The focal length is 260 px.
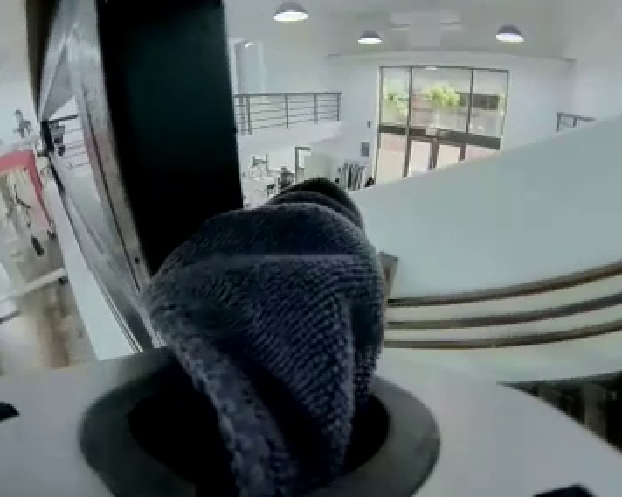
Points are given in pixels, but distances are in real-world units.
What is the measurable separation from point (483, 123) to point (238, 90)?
5999 millimetres

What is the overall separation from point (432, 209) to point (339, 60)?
7345 mm

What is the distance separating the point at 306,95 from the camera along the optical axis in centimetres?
612.4

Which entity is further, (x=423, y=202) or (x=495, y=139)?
(x=495, y=139)

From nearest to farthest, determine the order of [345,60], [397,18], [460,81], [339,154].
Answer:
[397,18] < [460,81] < [345,60] < [339,154]

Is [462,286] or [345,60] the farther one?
[345,60]

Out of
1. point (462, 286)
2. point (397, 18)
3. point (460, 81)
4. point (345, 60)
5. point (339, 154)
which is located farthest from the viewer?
point (339, 154)

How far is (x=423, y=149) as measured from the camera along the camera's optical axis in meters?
6.66

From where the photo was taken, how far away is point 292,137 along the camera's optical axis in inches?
236.95

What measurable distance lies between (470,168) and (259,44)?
18.880ft

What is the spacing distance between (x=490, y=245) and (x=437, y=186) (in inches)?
16.92

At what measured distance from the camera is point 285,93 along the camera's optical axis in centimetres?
560.2

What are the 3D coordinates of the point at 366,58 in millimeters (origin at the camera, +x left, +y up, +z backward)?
(-1647, 5055, -6099)

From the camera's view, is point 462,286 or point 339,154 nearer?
point 462,286

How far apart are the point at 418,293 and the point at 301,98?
636.5 cm

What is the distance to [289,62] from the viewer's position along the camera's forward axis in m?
5.57

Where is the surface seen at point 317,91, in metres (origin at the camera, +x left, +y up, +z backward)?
(-0.270, 4.372, -6.680)

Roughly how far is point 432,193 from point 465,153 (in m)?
6.03

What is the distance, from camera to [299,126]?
20.041 ft

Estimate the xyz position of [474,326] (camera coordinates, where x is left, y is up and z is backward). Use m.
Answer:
(-0.996, -0.486, -1.514)

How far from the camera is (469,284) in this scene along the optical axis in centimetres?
148.9

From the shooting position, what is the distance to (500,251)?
51.51 inches

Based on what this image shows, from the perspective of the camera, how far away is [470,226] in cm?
136.4
